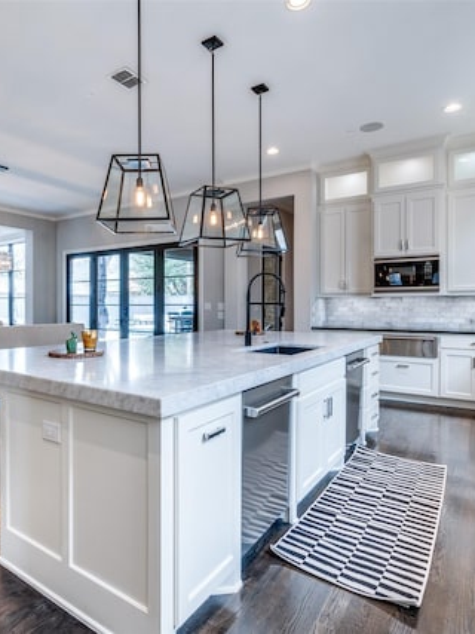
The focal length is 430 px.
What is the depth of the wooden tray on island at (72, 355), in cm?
212.6
